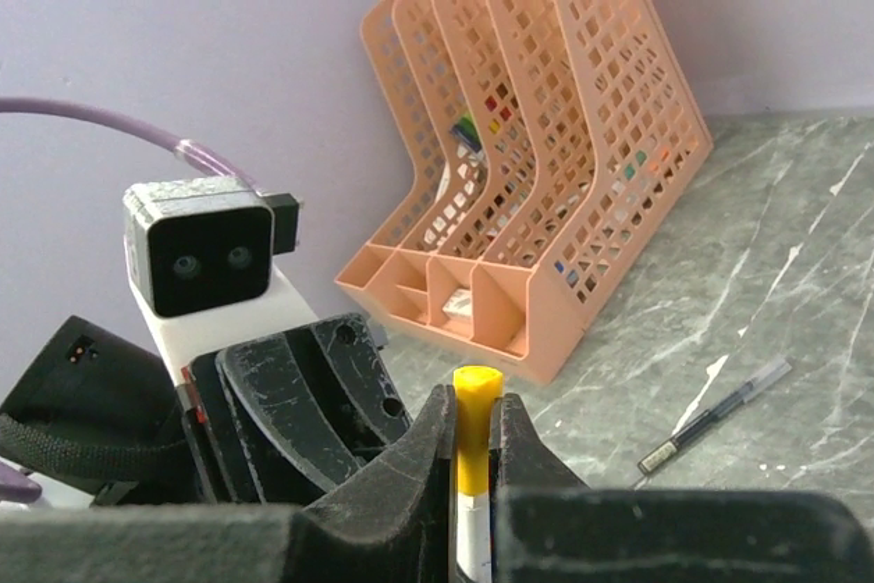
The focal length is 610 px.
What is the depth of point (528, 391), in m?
0.558
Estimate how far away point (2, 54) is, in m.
0.568
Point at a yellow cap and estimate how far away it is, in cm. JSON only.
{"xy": [478, 381], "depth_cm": 14.2}
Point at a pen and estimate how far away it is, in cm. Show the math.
Position in the image: (773, 372)
Opposite edges: (640, 471), (787, 360)
Apparent size = √((787 - 640)² + (471 - 360)²) = 184 px
Real size ≈ 12.9 cm
Distance = focal length · real size / apparent size = 610 · 12.9 / 184 = 42.8 cm
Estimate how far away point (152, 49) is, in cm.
63.6
